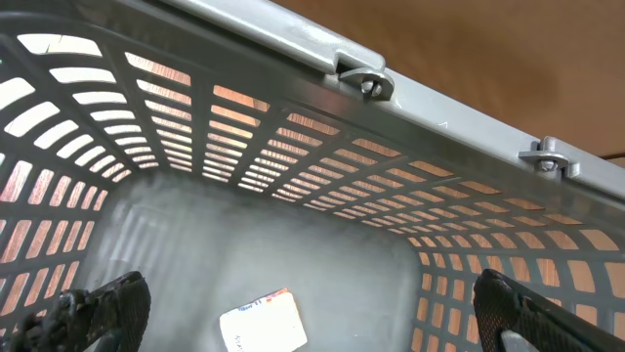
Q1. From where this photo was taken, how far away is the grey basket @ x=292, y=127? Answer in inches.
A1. Somewhere near 6.5 inches.

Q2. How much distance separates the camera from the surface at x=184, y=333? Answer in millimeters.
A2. The surface at x=184, y=333 sits about 307 millimeters away.

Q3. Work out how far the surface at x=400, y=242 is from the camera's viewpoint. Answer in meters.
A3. Roughly 0.386 meters from the viewpoint.

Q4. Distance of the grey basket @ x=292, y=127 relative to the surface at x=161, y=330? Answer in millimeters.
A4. approx 258 millimeters

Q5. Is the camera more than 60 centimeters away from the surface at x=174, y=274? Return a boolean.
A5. False

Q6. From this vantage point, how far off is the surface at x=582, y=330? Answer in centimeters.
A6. Somewhere near 6.1 centimeters.

